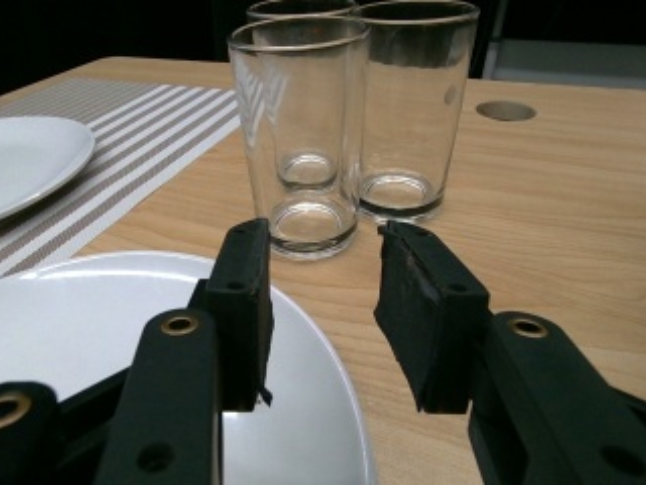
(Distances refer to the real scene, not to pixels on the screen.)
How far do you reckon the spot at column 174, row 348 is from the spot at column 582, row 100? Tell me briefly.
Around 46.2cm, point to point.
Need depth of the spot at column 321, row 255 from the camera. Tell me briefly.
Roughly 23.5cm.
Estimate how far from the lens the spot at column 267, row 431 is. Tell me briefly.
15.0cm.
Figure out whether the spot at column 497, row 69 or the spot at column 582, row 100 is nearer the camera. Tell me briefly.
The spot at column 582, row 100, I think.
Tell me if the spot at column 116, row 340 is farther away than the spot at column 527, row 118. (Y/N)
N
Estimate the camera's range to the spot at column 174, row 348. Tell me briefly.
Around 6.4cm.
